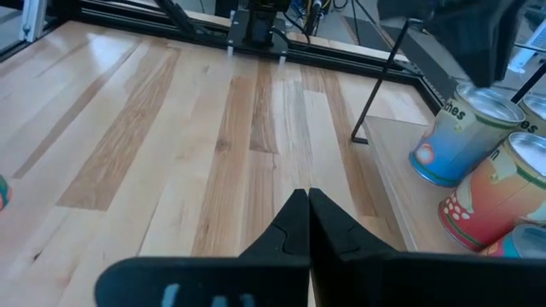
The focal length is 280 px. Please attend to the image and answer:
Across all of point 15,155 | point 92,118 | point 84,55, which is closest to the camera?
point 15,155

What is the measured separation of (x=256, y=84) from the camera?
51.2cm

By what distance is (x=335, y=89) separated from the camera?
21.84 inches

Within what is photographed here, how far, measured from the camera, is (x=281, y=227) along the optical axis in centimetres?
7.2

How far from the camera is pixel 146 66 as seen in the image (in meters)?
0.486

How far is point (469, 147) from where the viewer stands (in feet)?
0.963

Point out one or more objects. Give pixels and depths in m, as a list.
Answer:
- shelf [401, 184]: 0.323 m
- blue can [457, 136]: 0.295 m
- orange-red can [494, 192]: 0.241 m

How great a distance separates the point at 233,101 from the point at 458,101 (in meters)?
0.315

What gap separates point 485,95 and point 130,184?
401 millimetres

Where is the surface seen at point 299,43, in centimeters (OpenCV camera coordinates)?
(5.7, -27.2, 66.4)

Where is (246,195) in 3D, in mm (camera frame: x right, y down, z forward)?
(-33, 46, 324)

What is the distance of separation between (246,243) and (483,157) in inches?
10.59

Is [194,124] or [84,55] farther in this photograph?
[84,55]

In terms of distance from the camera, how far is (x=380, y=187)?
375 millimetres

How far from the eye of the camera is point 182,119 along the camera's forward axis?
40.1 cm

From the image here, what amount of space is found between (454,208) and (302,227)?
271 millimetres

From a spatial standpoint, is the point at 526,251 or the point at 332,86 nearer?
the point at 526,251

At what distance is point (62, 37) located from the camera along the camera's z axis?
1.658ft
